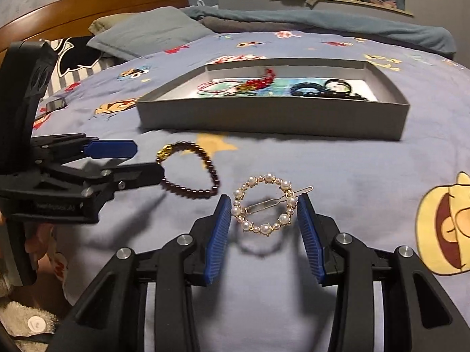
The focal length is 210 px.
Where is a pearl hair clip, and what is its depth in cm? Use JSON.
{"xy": [239, 211], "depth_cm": 12.4}
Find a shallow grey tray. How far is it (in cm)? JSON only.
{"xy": [166, 108], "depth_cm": 20.4}
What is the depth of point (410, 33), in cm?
82.6
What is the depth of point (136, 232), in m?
0.13
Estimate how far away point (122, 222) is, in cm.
14.0
